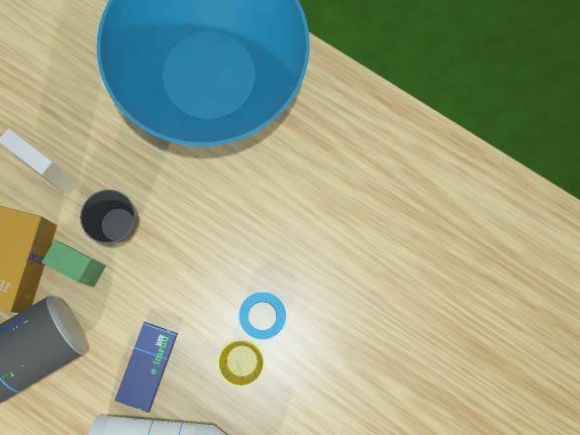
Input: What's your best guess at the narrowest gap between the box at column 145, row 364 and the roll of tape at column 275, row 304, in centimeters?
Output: 7
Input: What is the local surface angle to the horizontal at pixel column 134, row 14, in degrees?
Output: 57
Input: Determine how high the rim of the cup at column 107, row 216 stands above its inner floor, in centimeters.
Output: 5
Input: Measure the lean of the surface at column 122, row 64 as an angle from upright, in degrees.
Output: 34
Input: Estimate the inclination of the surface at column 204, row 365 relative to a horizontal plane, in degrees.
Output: 0
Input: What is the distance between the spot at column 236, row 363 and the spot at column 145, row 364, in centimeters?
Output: 10
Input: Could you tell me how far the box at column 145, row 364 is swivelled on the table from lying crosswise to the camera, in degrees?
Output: 72
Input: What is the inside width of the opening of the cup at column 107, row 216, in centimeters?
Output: 6
